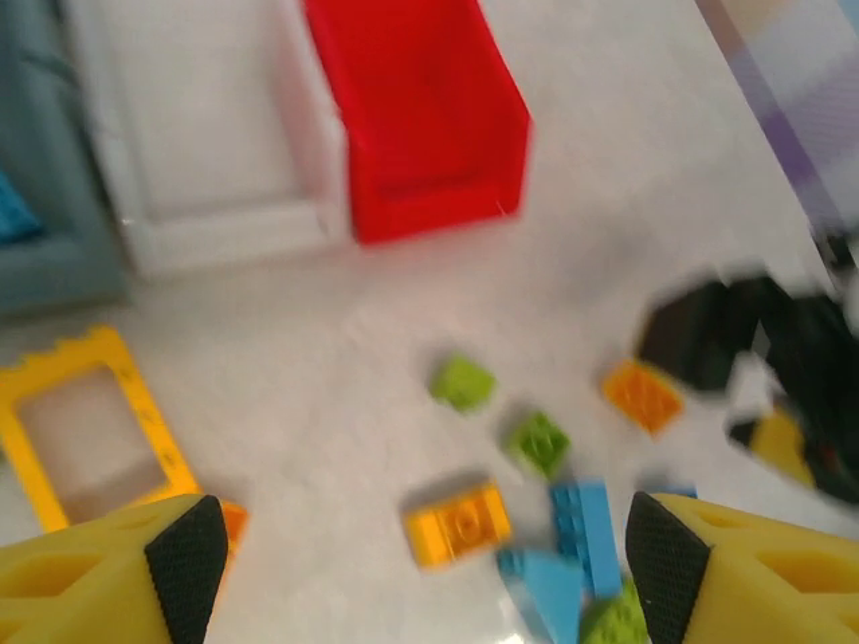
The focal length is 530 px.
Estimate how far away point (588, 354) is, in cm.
39.0
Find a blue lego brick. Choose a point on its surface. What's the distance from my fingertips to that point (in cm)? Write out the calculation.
Where the fingertips would meet: at (426, 523), depth ≈ 9.3 cm
Blue lego brick: at (583, 517), depth ≈ 31.8 cm
Ahead = object depth - fingertip depth = 31.8 - 9.3 = 22.5 cm
Right of the fingertips ≈ 9.7 cm
Down from the fingertips ≈ 8.2 cm
Straight-line distance = √(ahead² + right² + down²) = √(22.5² + 9.7² + 8.2²) = 25.8 cm
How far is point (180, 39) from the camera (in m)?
0.36
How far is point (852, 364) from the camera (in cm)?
23.1
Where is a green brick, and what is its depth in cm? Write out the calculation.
Position in the image: (538, 443)
Edge pixels: (519, 426), (559, 466)
Size in the image = √((559 - 519)² + (466 - 426)²) = 57 px
True size ≈ 3.6 cm
Depth = focal length × true size / size in the image = 530 × 3.6 / 57 = 33.5 cm
